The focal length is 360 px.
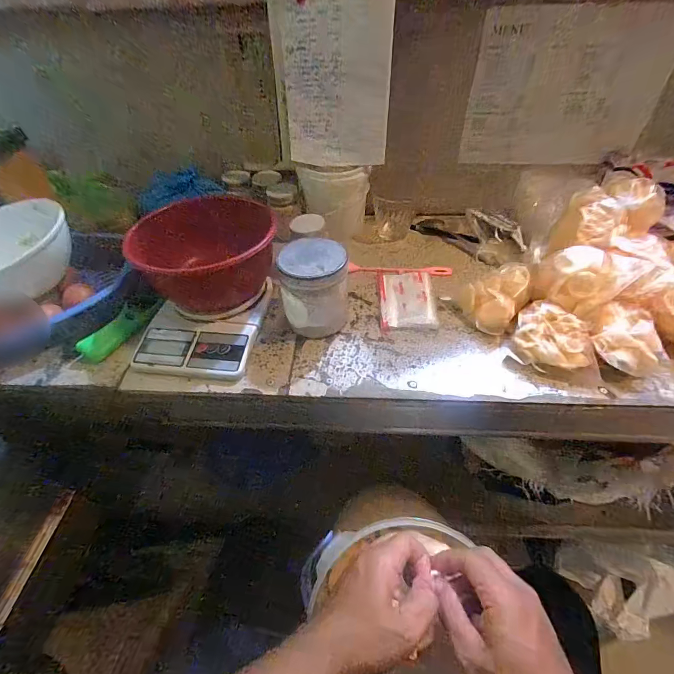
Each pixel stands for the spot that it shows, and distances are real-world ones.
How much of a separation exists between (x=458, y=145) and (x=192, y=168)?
461mm

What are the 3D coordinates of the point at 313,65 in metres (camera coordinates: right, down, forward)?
(-0.032, -0.374, 0.492)

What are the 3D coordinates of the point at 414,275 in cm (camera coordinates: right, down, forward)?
(12.1, -9.7, 55.8)

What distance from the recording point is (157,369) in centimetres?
44.9

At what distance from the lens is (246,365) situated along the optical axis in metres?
0.46

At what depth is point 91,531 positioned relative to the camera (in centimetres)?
59.9

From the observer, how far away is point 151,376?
1.470 feet

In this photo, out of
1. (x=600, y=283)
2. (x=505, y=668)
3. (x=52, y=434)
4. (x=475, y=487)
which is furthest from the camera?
(x=475, y=487)

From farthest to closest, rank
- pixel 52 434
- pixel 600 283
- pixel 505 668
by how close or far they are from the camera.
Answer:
1. pixel 52 434
2. pixel 600 283
3. pixel 505 668

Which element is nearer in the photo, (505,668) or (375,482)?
(505,668)

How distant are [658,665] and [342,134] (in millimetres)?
1491

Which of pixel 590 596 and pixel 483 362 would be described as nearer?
pixel 483 362

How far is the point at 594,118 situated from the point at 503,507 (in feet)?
2.32

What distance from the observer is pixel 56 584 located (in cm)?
55.4

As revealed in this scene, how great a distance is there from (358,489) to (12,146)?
0.88 metres

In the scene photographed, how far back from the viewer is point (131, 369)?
45.5 cm

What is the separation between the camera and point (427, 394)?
1.405 ft

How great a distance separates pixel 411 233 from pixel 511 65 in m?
0.29

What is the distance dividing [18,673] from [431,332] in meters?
0.72

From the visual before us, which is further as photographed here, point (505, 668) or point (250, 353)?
point (250, 353)

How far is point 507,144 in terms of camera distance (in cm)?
61.9

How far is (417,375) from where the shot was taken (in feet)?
1.46

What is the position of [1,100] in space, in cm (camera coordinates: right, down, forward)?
(-55.5, -39.1, 59.0)
